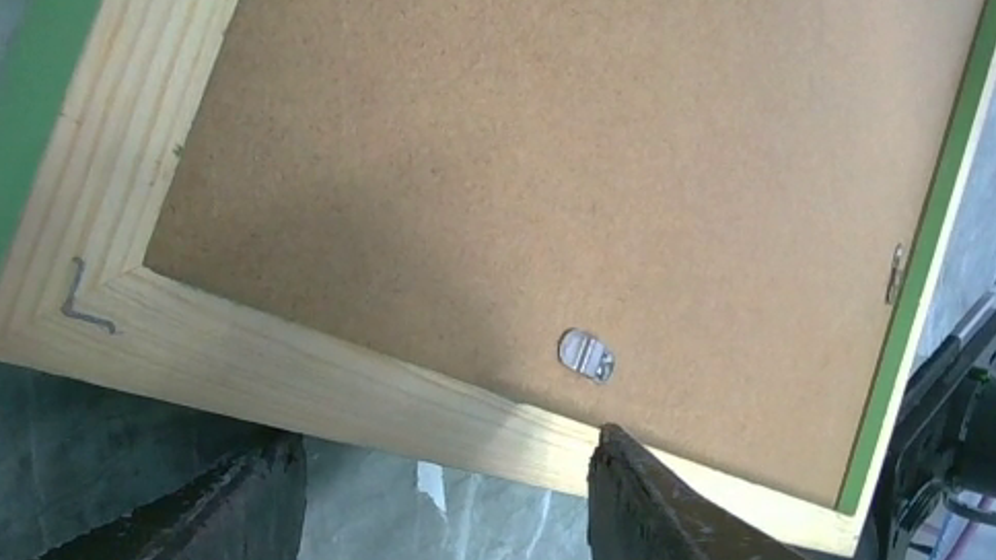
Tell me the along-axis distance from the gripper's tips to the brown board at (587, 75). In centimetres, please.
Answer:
About 6.7 cm.
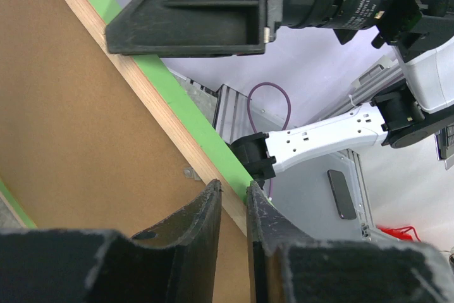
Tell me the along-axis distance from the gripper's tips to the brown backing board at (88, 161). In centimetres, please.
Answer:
About 5.7 cm.
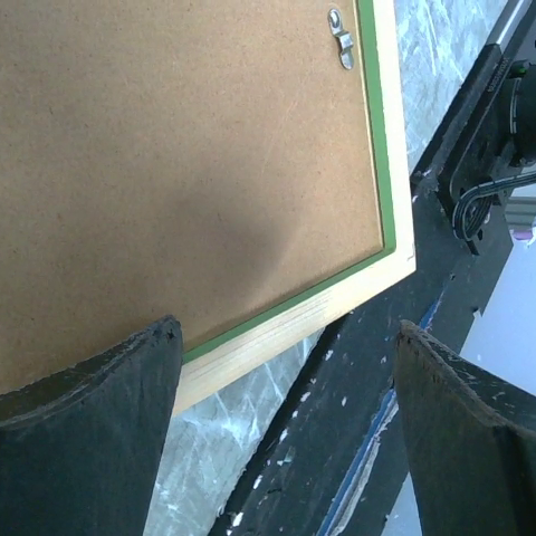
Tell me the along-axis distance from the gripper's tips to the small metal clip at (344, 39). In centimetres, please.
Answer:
About 11.4 cm.
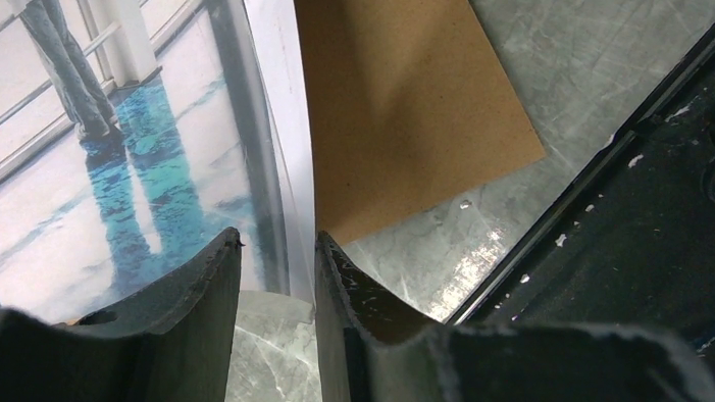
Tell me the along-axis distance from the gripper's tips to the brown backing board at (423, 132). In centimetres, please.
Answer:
About 4.8 cm.
